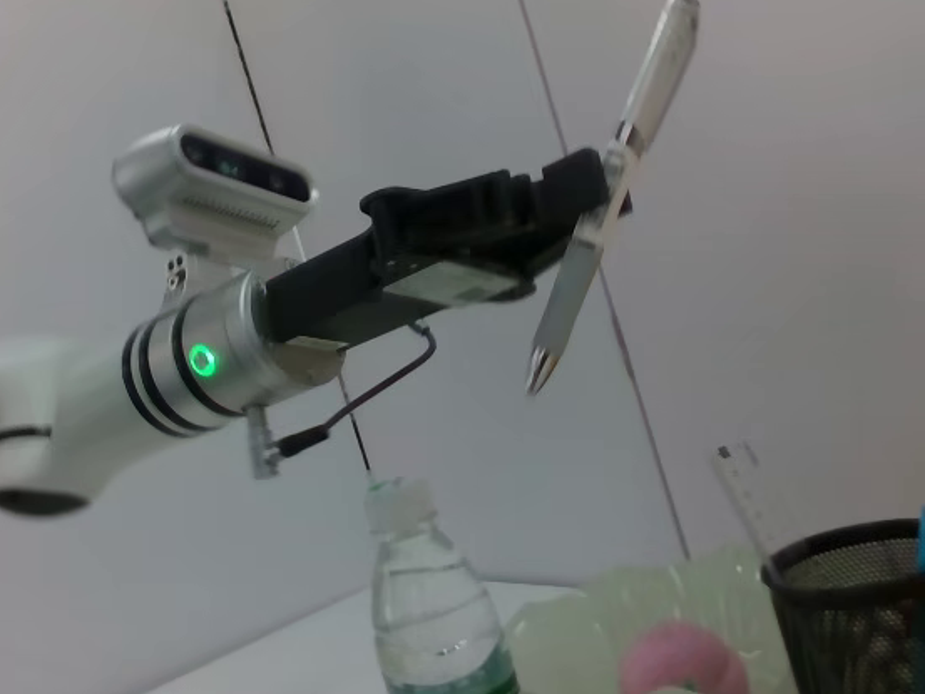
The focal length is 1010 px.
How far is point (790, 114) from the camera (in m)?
0.59
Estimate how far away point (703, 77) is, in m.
0.64
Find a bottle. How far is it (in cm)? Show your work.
Pixel: (440, 642)
Endpoints: (375, 638), (490, 603)
Span in pixels = sqrt((490 - 375)**2 + (638 - 603)**2) = 120 px
True span ~ 5.5 cm
Depth = focal length * true span / span in pixels = 1010 * 5.5 / 120 = 46.3 cm
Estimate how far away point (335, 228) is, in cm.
100.6
